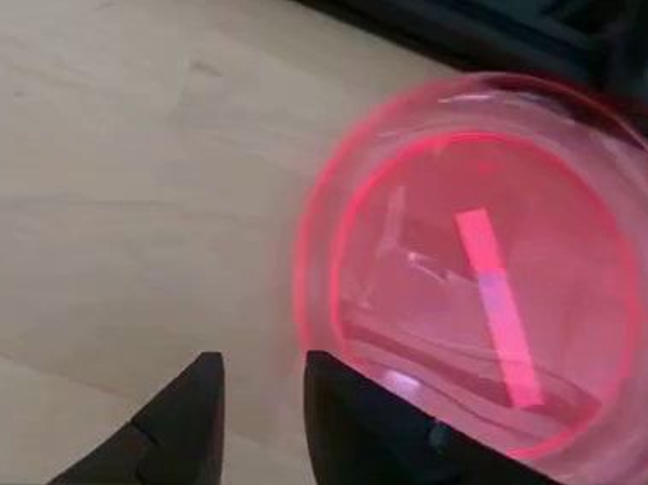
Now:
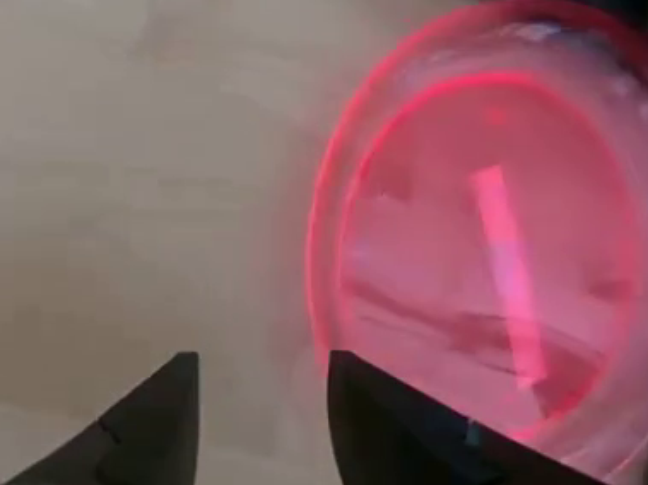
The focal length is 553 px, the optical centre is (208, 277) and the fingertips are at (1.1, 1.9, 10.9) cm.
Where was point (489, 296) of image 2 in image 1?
[480, 327]
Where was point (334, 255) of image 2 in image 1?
[329, 284]
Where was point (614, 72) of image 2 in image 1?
[584, 128]
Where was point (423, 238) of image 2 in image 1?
[412, 271]
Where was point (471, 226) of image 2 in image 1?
[457, 259]
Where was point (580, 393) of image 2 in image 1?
[579, 422]
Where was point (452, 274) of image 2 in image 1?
[442, 305]
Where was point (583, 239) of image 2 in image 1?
[572, 277]
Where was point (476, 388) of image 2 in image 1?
[471, 411]
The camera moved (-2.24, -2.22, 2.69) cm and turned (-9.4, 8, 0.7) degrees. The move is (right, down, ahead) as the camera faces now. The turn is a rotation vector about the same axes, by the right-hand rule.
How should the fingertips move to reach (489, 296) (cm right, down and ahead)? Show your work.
Match in image 1: (480, 327)
Lens distortion: small
Without the rotation = (480, 327) rotated by (9.4, -8, -0.7) degrees = (389, 233)
Disparity in x = 389 - 489 = -100 px
Pixels from centre = 389 - 208 = 181 px
Depth = (focal length * move right - pixels from centre * move ahead) / disparity = (553 * (-2.24) - 181 * 2.69) / (-100) = (-1238.72 - 486.89) / (-100) = -1725.61 / (-100) = 17.3 cm
Right of the camera = (x - centre x) * depth / focal length = (489 - 208) * 17.3 / 553 = 8.8 cm
Down from the camera = (y - centre y) * depth / focal length = (296 - 277) * 17.3 / 553 = 0.6 cm
From the fingertips = (right, down, depth) - fingertips = (8.8, 0.6, 17.3) - (1.1, 1.9, 10.9) = (7.7, -1.3, 6.4) cm
Would closing now pinch that exact spot? no
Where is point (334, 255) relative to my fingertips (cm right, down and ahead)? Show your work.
Match in image 1: (329, 284)
Lens distortion: small
Without the rotation = (329, 284) rotated by (9.4, -8, -0.7) degrees = (250, 192)
Disparity in x = 250 - 334 = -84 px
Pixels from centre = 250 - 208 = 42 px
Depth = (focal length * move right - pixels from centre * move ahead) / disparity = (553 * (-2.24) - 42 * 2.69) / (-84) = (-1238.72 - 112.98) / (-84) = -1351.7 / (-84) = 16.1 cm
Right of the camera = (x - centre x) * depth / focal length = (334 - 208) * 16.1 / 553 = 3.7 cm
Down from the camera = (y - centre y) * depth / focal length = (255 - 277) * 16.1 / 553 = -0.6 cm
From the fingertips = (right, down, depth) - fingertips = (3.7, -0.6, 16.1) - (1.1, 1.9, 10.9) = (2.6, -2.5, 5.2) cm
Would closing now pinch that exact spot? no
